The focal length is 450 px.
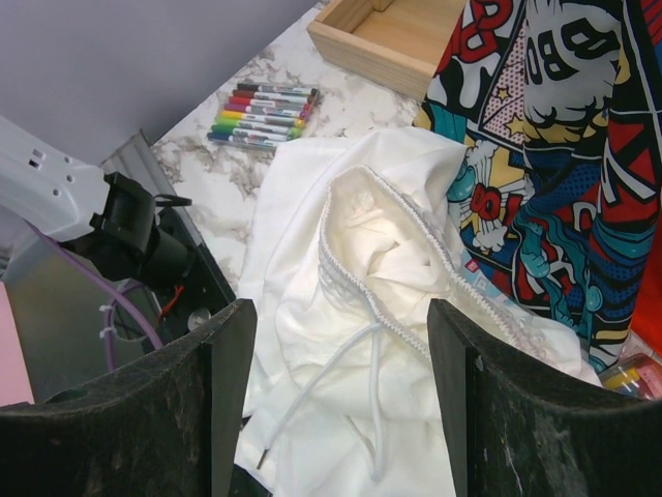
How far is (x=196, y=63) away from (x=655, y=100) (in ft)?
2.18

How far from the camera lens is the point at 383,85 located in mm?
549

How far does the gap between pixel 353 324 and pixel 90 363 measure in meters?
0.36

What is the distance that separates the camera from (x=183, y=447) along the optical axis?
87mm

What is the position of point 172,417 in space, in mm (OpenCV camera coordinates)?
(-28, 30, 82)

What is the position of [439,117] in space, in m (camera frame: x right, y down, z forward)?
(0.109, -0.132, 0.446)

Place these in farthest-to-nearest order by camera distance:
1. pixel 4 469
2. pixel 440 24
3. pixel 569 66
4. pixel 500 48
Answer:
pixel 440 24 > pixel 500 48 > pixel 569 66 > pixel 4 469

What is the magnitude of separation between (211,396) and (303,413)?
0.31 meters

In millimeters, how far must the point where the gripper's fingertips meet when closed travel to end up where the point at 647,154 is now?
146

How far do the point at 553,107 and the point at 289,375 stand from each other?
0.965 ft

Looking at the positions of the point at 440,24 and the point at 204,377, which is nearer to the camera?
the point at 204,377

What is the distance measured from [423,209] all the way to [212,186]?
0.33m

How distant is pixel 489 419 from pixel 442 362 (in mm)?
42

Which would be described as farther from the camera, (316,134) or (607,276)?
(316,134)

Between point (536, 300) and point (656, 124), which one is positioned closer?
point (656, 124)

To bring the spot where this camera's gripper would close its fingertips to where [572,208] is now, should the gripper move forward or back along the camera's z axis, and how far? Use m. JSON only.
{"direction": "forward", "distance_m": 0.114}

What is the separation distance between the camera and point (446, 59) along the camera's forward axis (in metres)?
0.42

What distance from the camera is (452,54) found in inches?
16.09

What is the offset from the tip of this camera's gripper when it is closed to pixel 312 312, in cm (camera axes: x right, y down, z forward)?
(-2.0, 3.6, 24.6)

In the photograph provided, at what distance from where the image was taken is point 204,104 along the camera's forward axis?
2.274 ft

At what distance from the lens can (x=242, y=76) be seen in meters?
0.69

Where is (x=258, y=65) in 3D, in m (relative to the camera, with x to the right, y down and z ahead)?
(-0.108, -0.273, 0.679)

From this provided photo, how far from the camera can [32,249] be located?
0.70m

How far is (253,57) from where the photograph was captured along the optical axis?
0.73 meters

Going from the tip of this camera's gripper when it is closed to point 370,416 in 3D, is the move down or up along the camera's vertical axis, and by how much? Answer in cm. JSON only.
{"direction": "down", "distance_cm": 11.0}

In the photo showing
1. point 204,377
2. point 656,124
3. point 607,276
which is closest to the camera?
point 204,377

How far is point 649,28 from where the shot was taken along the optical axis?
14.9cm
